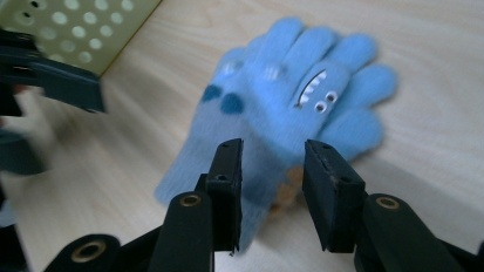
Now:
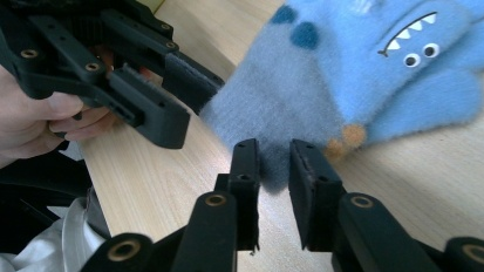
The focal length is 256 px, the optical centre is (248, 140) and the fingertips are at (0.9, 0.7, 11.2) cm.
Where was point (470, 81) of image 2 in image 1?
[368, 115]
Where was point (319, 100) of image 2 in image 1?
[259, 152]
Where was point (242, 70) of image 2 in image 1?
[188, 146]
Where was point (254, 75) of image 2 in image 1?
[200, 147]
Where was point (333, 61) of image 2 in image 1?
[261, 119]
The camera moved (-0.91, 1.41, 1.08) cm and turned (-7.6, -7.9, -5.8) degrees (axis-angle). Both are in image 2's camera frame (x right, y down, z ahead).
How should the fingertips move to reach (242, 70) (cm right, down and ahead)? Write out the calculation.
In image 1: (188, 146)
Lens distortion: small
Corrected for the turn = (188, 146) rotated by (7.6, 7.9, 5.8) degrees = (225, 108)
Shift in y = 108 - 70 = 38 px
Pixels from centre = 108 - 140 = -32 px
Depth = (focal length * move down - pixels from centre * move ahead) / shift = (256 * 1.41 - (-32) * 1.08) / 38 = (360.96 - (-34.56)) / 38 = 395.52 / 38 = 10.4 cm
Right of the camera = (x - centre x) * depth / focal length = (242 - 248) * 10.4 / 256 = -0.2 cm
Down from the camera = (y - centre y) * depth / focal length = (70 - 140) * 10.4 / 256 = -2.8 cm
From the fingertips = (right, down, depth) - fingertips = (-0.2, -2.8, 10.4) - (0.9, 0.7, 11.2) = (-1.1, -3.5, -0.8) cm
Is that point where the fingertips would close? no
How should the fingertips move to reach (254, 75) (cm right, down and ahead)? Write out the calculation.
In image 1: (200, 147)
Lens distortion: small
Corrected for the turn = (200, 147) rotated by (7.6, 7.9, 5.8) degrees = (237, 110)
Shift in y = 110 - 75 = 35 px
Pixels from centre = 110 - 140 = -30 px
Depth = (focal length * move down - pixels from centre * move ahead) / shift = (256 * 1.41 - (-30) * 1.08) / 35 = (360.96 - (-32.4)) / 35 = 393.36 / 35 = 11.2 cm
Right of the camera = (x - centre x) * depth / focal length = (254 - 248) * 11.2 / 256 = 0.3 cm
Down from the camera = (y - centre y) * depth / focal length = (75 - 140) * 11.2 / 256 = -2.8 cm
From the fingertips = (right, down, depth) - fingertips = (0.3, -2.8, 11.2) - (0.9, 0.7, 11.2) = (-0.6, -3.5, 0.0) cm
Is that point where the fingertips would close? no
